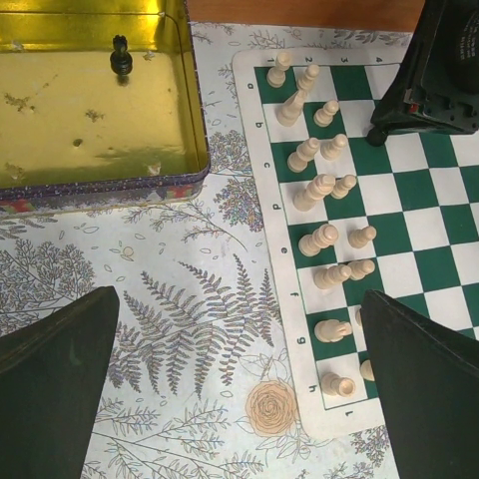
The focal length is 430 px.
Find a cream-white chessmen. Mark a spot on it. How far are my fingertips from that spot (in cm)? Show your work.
Where the fingertips would meet: at (241, 298), depth ≈ 14.9 cm
Cream-white chessmen: at (275, 77), depth ≈ 37.6 cm
Ahead = object depth - fingertip depth = 37.6 - 14.9 = 22.7 cm
Right of the fingertips ≈ 2.7 cm
Down from the fingertips ≈ -16.5 cm
Straight-line distance = √(ahead² + right² + down²) = √(22.7² + 2.7² + (-16.5)²) = 28.2 cm
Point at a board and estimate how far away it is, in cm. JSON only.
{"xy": [446, 249], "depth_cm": 38.5}
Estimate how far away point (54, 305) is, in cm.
30.4
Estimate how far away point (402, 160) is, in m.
0.40
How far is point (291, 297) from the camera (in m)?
0.34
